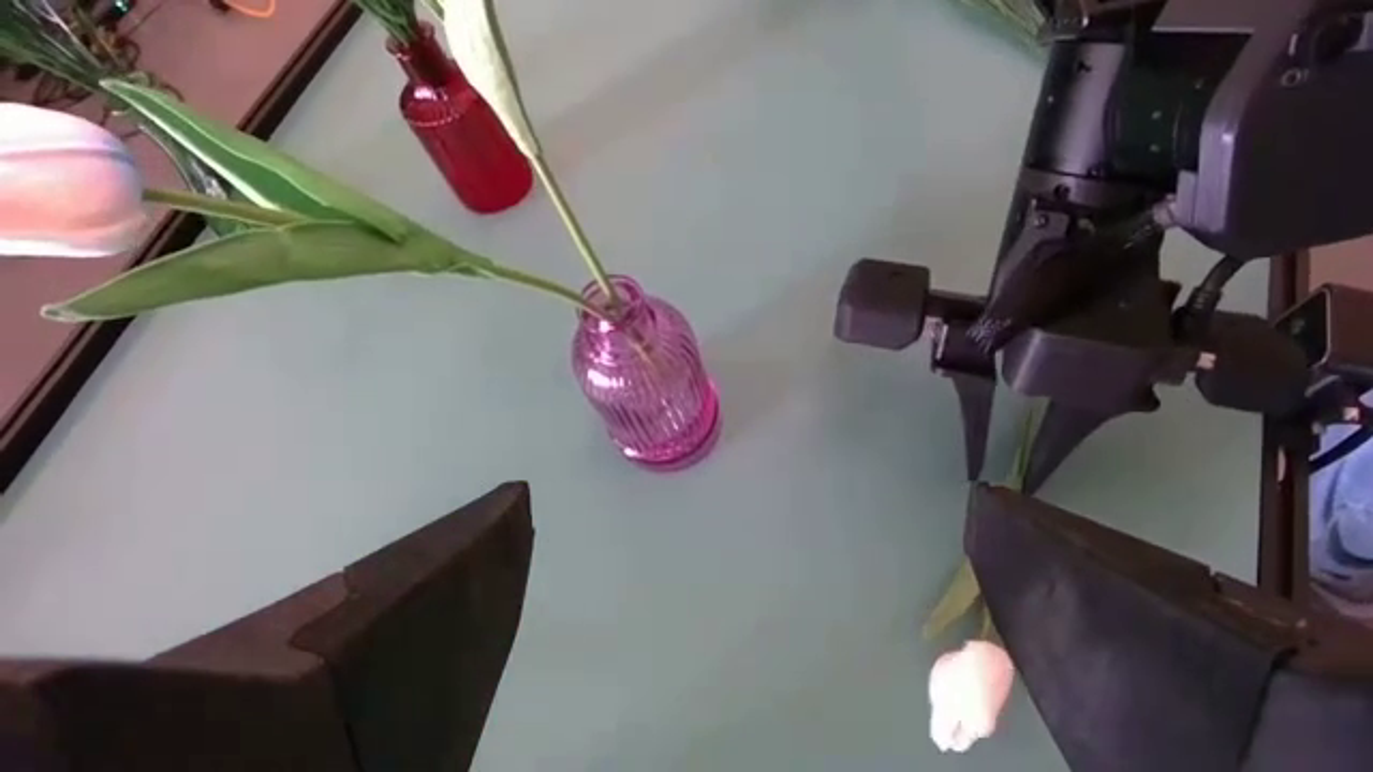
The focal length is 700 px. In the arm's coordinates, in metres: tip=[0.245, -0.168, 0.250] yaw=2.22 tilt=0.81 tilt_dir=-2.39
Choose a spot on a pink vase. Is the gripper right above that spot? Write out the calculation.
Pink vase: at (646, 384)
Where the gripper would land: (770, 664)
Error right in the picture ≈ -0.051 m
Error up in the picture ≈ 0.115 m
Picture right, in the arm's axes = (cos(yaw), sin(yaw)) = (cos(2.22), sin(2.22)) = (-0.605, 0.797)
Picture up, in the arm's axes = (-sin(yaw), cos(yaw)) = (-0.797, -0.605)
Move = error right · picture right + error up · picture up = -0.051 · (-0.605, 0.797) + 0.115 · (-0.797, -0.605) = (-0.061, -0.110) m
New position = tip + move = (0.245, -0.168) + (-0.061, -0.110) = (0.184, -0.278) m
Distance to move = √((-0.061)² + (-0.110)²) = 0.126 m
Lined up (within 0.02 m)? 0.126 ≥ 0.02, so no
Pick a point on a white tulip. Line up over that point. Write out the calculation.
White tulip: at (74, 213)
Where the gripper would land: (770, 664)
Error right in the picture ≈ -0.133 m
Error up in the picture ≈ 0.061 m
Picture right, in the arm's axes = (cos(yaw), sin(yaw)) = (cos(2.22), sin(2.22)) = (-0.605, 0.797)
Picture up, in the arm's axes = (-sin(yaw), cos(yaw)) = (-0.797, -0.605)
Move = error right · picture right + error up · picture up = -0.133 · (-0.605, 0.797) + 0.061 · (-0.797, -0.605) = (0.032, -0.143) m
New position = tip + move = (0.245, -0.168) + (0.032, -0.143) = (0.277, -0.311) m
Distance to move = √(0.032² + (-0.143)²) = 0.147 m
Lined up to begin with (within 0.02 m)? 0.147 ≥ 0.02, so no
